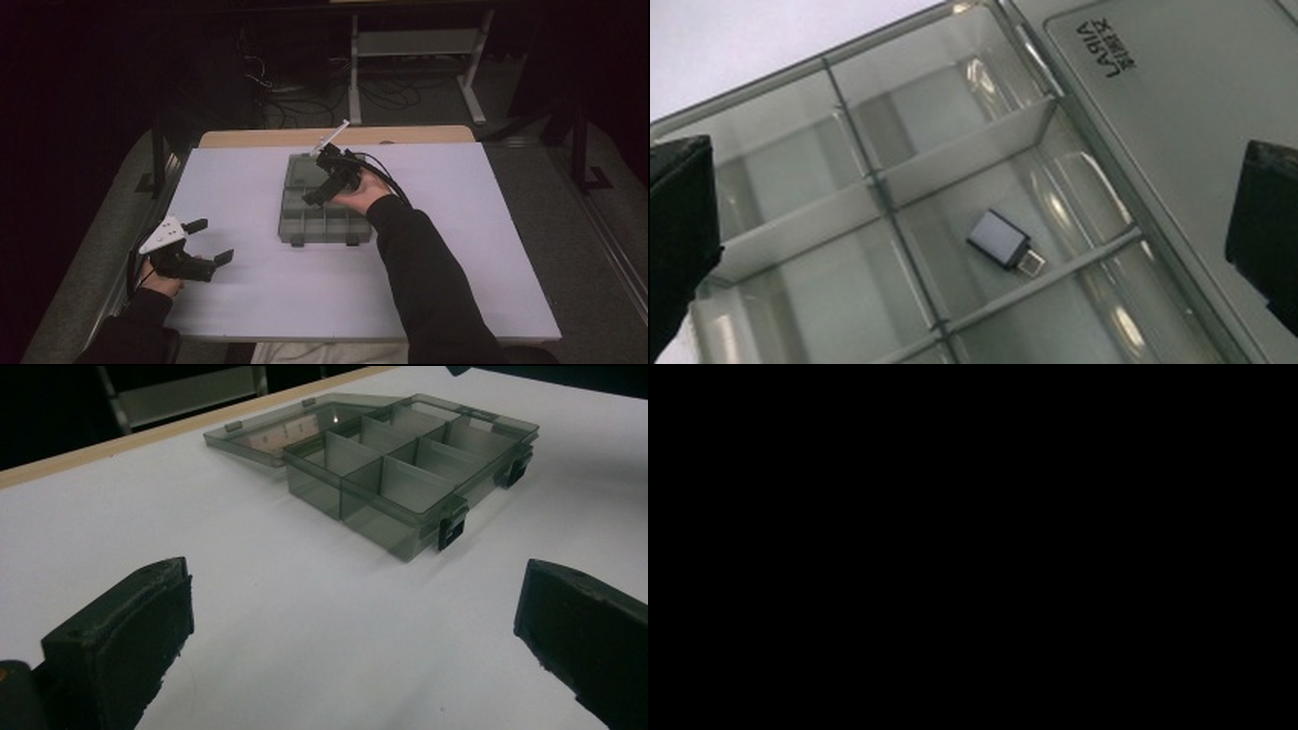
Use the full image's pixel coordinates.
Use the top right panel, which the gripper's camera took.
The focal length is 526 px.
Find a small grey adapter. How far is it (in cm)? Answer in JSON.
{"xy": [1000, 244], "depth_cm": 18.5}
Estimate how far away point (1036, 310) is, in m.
0.180
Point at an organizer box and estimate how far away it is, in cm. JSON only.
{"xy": [1205, 124], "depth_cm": 20.3}
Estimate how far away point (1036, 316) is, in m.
0.179
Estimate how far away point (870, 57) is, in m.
0.187
